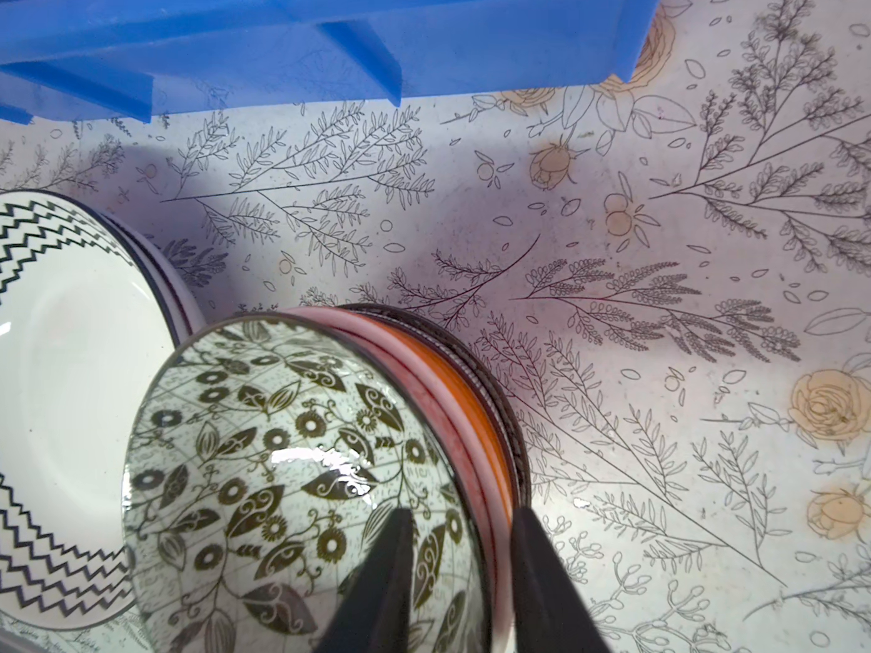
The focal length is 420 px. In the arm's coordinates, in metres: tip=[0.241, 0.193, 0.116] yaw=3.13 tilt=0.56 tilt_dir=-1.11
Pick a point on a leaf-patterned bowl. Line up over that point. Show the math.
Leaf-patterned bowl: at (282, 443)
Where the gripper would land: (458, 530)
Error right in the picture: about -0.078 m
Error up in the picture: about 0.000 m
Picture right, in the arm's axes = (cos(yaw), sin(yaw)) = (cos(3.13), sin(3.13)) = (-1.000, 0.012)
Picture up, in the arm's axes = (-sin(yaw), cos(yaw)) = (-0.012, -1.000)
Move = error right * picture right + error up * picture up = -0.078 * (-1.000, 0.012) + 0.000 * (-0.012, -1.000) = (0.078, -0.001) m
New position = tip + move = (0.241, 0.193) + (0.078, -0.001) = (0.319, 0.192) m
Distance to move = sqrt(0.078^2 + (-0.001)^2) = 0.078 m
Lined up to begin with (within 0.02 m)? 0.078 >= 0.02, so no
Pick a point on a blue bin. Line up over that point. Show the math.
Blue bin: at (57, 24)
Where the gripper would land: (458, 530)
Error right in the picture: about -0.132 m
Error up in the picture: about 0.132 m
Picture right, in the arm's axes = (cos(yaw), sin(yaw)) = (cos(3.13), sin(3.13)) = (-1.000, 0.012)
Picture up, in the arm's axes = (-sin(yaw), cos(yaw)) = (-0.012, -1.000)
Move = error right * picture right + error up * picture up = -0.132 * (-1.000, 0.012) + 0.132 * (-0.012, -1.000) = (0.130, -0.134) m
New position = tip + move = (0.241, 0.193) + (0.130, -0.134) = (0.371, 0.059) m
Distance to move = sqrt(0.130^2 + (-0.134)^2) = 0.187 m
Lined up to begin with (within 0.02 m)? 0.187 >= 0.02, so no
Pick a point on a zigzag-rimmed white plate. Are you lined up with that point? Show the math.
Zigzag-rimmed white plate: at (40, 337)
Where the gripper would land: (458, 530)
Error right in the picture: about -0.283 m
Error up in the picture: about 0.031 m
Picture right, in the arm's axes = (cos(yaw), sin(yaw)) = (cos(3.13), sin(3.13)) = (-1.000, 0.012)
Picture up, in the arm's axes = (-sin(yaw), cos(yaw)) = (-0.012, -1.000)
Move = error right * picture right + error up * picture up = -0.283 * (-1.000, 0.012) + 0.031 * (-0.012, -1.000) = (0.283, -0.034) m
New position = tip + move = (0.241, 0.193) + (0.283, -0.034) = (0.524, 0.159) m
Distance to move = sqrt(0.283^2 + (-0.034)^2) = 0.285 m
Lined up (within 0.02 m)? 0.285 >= 0.02, so no
